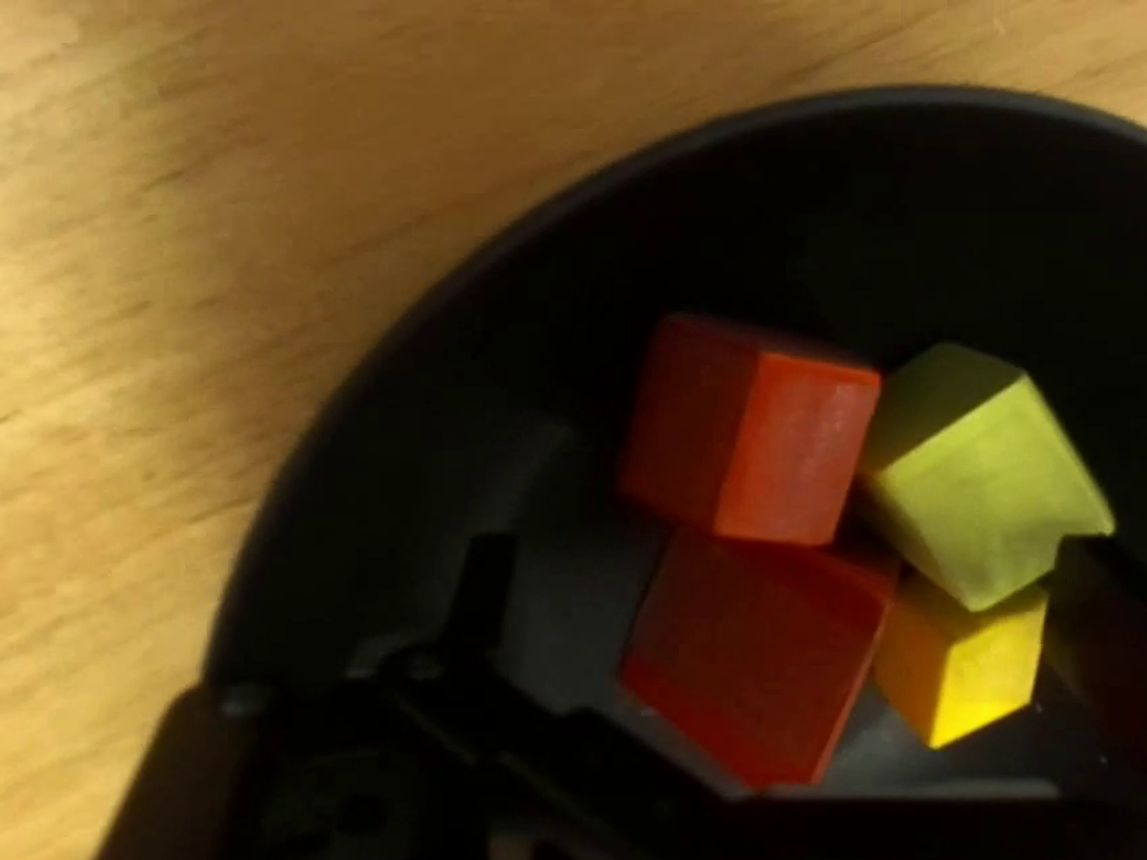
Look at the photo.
1. For a person standing opposite the camera and facing it, which side of the flatter red block near (759, 615) is the small yellow block near (957, 655) on from their point of view, left or right?
left
2. Would a line sliding down from the top of the photo reach the dull yellow-green block near (981, 491) before the small yellow block near (957, 655)?
yes
3. To drag the small yellow block near (957, 655) away from the flatter red block near (759, 615), should I pull it leftward in the picture?
no
4. In pixel coordinates where y counts downward from the top row, which of the dull yellow-green block near (981, 491) or the small yellow block near (957, 655) has the larger y value?
the small yellow block
5. The dull yellow-green block near (981, 491) would vanish from the frame earliest under a pan in which direction, left or right?
left
